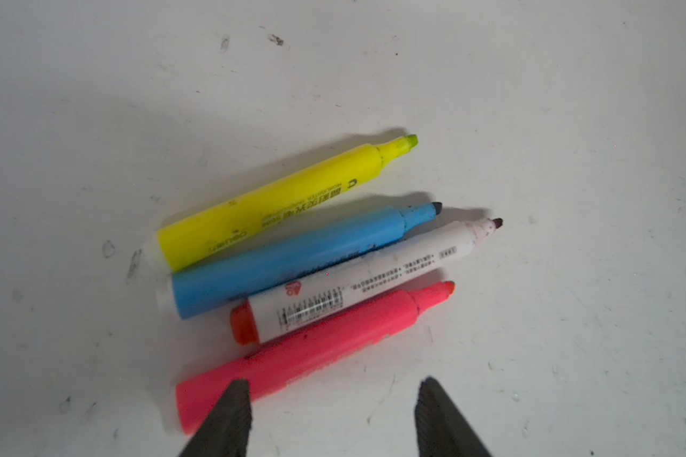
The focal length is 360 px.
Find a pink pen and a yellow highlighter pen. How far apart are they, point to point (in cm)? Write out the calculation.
Pink pen: pixel (310, 349), depth ≈ 13.4 cm
Yellow highlighter pen: pixel (210, 231), depth ≈ 13.2 cm
Offset in the image plane ≈ 5.5 cm
Depth offset = 13.4 − 13.2 = 0.2 cm
Distance = √(offset in the image plane² + depth offset²) = √(5.5² + 0.2²) = 5.5 cm
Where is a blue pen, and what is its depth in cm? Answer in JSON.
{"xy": [202, 286], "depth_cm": 12.7}
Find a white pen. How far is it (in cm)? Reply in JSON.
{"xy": [310, 298], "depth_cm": 13.4}
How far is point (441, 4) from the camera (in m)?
0.21
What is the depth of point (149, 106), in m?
0.15
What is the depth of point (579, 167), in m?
0.21
